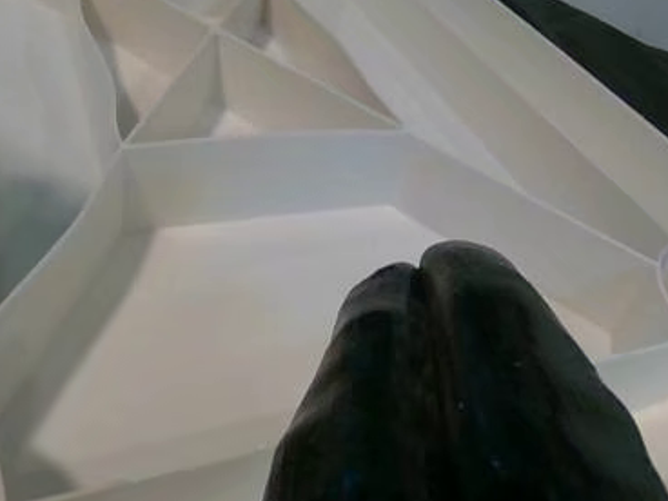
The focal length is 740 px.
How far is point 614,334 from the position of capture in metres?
0.255

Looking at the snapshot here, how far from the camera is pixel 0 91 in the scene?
11.18 inches

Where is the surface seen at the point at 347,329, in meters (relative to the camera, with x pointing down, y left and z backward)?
(0.008, -0.002, -0.078)

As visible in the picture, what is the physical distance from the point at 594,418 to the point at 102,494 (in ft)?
0.361

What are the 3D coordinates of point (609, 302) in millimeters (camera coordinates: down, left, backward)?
(18, -96, -253)

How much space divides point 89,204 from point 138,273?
26 mm

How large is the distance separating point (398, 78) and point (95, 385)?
0.759 ft

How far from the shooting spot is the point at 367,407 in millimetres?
67

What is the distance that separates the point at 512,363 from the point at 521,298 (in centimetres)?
1.2

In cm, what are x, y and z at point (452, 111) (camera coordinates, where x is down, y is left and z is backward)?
(-6.6, -5.7, -34.5)

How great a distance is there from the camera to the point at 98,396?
196 millimetres

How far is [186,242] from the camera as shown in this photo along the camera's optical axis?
0.819 feet

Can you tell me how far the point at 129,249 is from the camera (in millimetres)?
238

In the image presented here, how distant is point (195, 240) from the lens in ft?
0.823

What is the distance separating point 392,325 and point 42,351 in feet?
0.486

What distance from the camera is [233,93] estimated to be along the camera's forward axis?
314mm

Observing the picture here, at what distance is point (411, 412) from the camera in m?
0.067
